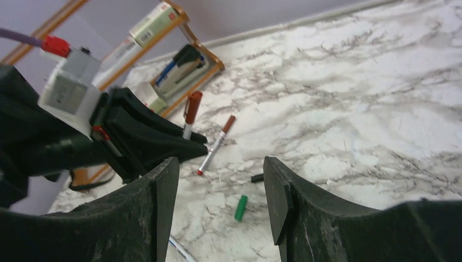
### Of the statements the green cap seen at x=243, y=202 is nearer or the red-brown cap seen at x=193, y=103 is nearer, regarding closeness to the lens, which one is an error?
The green cap is nearer

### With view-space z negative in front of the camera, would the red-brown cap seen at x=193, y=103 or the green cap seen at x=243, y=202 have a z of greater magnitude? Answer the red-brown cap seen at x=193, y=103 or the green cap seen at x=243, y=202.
The green cap

